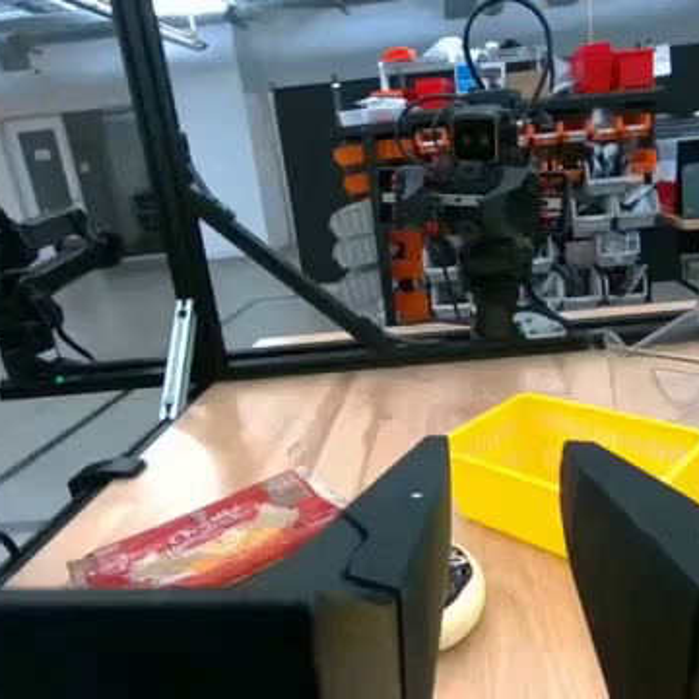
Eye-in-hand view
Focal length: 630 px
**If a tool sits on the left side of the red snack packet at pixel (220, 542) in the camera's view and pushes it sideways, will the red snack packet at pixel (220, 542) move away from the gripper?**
No.

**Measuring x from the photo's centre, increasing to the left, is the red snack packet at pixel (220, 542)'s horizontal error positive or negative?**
Positive.

